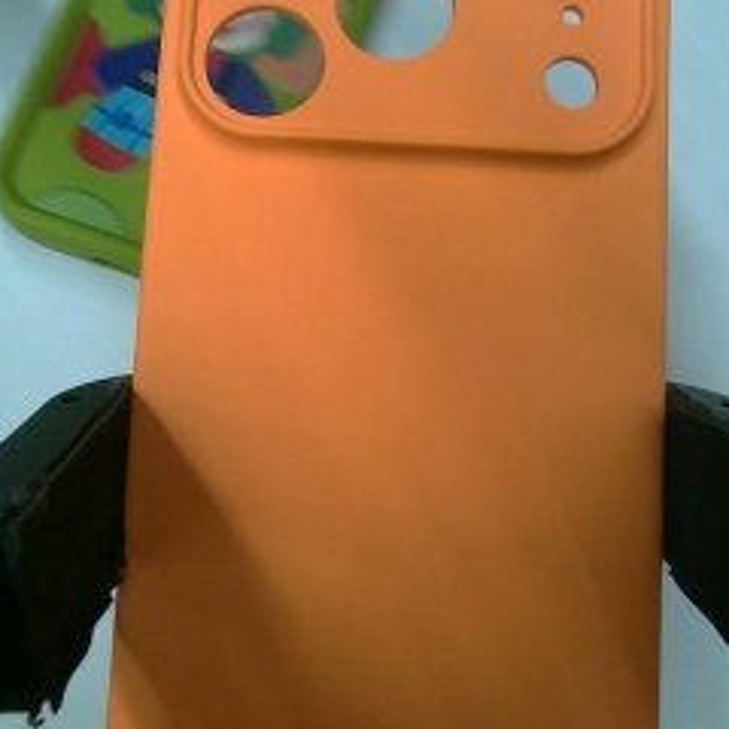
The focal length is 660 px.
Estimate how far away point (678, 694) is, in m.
0.151
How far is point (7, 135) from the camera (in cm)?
16.2
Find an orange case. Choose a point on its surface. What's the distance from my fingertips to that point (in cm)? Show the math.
Where the fingertips would meet: at (378, 403), depth ≈ 11.2 cm
Orange case: at (399, 405), depth ≈ 8.1 cm
Forward = object depth - fingertip depth = 8.1 - 11.2 = -3.1 cm
Right of the fingertips ≈ 0.0 cm
Down from the fingertips ≈ -0.2 cm
Straight-line distance = √(forward² + right² + down²) = √((-3.1)² + 0.0² + (-0.2)²) = 3.1 cm
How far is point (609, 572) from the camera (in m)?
0.079
